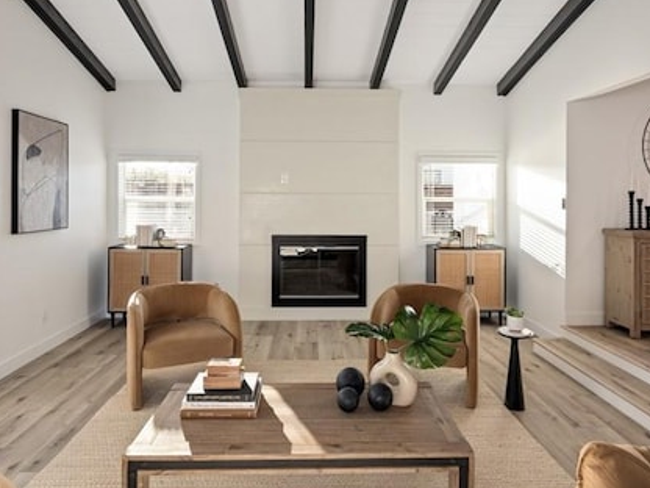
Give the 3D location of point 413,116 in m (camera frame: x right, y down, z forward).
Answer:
(1.07, -1.55, 6.10)

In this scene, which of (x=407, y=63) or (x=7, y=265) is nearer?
(x=7, y=265)

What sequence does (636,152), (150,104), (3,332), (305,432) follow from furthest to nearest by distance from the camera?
(150,104), (636,152), (3,332), (305,432)

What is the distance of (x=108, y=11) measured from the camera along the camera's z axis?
4.42 meters

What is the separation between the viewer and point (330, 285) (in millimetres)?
6098

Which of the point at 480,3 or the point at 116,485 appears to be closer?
the point at 116,485

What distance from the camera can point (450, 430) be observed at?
2.18 meters

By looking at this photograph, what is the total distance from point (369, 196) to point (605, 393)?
323 centimetres

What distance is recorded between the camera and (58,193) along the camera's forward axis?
189 inches

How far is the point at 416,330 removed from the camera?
243 centimetres

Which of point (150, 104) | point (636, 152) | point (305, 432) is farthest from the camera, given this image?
point (150, 104)

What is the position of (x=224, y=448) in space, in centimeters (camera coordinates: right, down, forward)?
(-39, 78, 202)

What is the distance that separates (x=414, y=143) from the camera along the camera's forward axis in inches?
241

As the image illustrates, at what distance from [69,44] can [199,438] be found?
168 inches

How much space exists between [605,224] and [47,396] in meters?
4.91

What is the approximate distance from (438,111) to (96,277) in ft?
14.7

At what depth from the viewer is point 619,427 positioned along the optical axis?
3199mm

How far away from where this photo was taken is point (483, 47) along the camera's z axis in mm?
5134

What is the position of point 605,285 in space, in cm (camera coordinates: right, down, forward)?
(264, 38, 486)

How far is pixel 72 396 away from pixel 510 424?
295 centimetres

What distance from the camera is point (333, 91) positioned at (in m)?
5.93

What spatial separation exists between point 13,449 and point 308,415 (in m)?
1.76

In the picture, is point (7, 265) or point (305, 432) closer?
point (305, 432)
